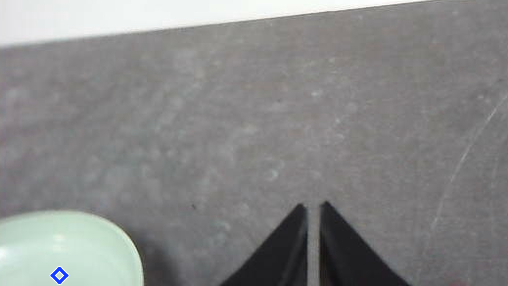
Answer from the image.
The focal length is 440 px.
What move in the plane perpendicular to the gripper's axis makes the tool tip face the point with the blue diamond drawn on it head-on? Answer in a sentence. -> To point right at the point with the blue diamond drawn on it, I need to shift 0.168 meters to the left and 0.136 meters down.
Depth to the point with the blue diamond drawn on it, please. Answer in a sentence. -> Measured from the camera, the point with the blue diamond drawn on it is 0.295 meters away.
